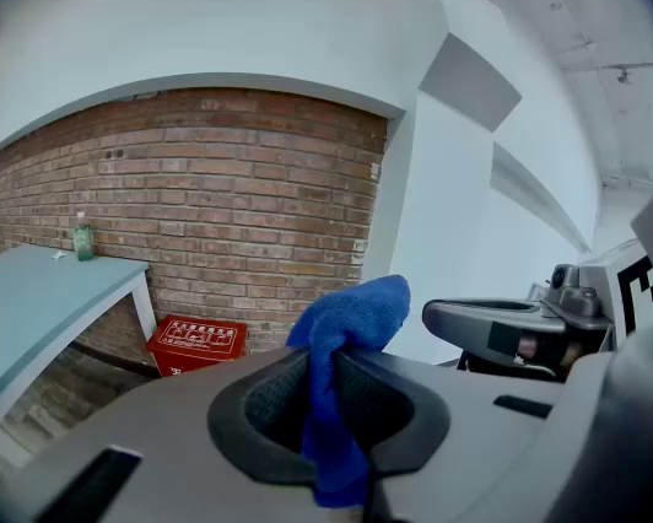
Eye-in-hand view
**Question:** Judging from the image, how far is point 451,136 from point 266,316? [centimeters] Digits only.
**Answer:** 101.4

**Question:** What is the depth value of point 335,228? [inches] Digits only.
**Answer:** 28.6

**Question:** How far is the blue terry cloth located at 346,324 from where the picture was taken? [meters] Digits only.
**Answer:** 0.100

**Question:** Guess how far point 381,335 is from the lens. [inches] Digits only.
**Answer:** 4.1

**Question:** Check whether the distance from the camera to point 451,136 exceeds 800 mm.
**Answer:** no

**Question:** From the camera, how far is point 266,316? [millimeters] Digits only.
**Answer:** 787

